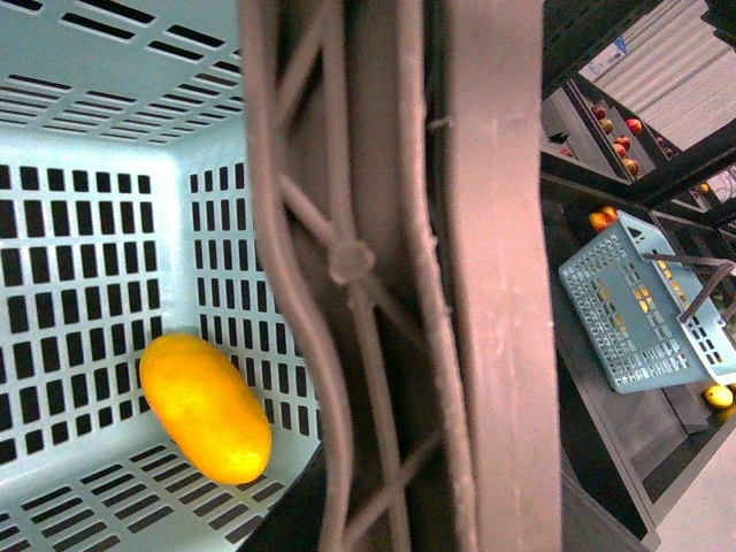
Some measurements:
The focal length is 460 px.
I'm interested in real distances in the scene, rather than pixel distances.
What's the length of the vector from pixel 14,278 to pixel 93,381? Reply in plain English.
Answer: Around 0.079 meters.
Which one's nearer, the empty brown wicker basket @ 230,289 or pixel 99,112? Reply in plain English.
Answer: The camera can't see the empty brown wicker basket from here.
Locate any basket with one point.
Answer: 69,230
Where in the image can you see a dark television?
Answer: This image doesn't seem to have a dark television in it.
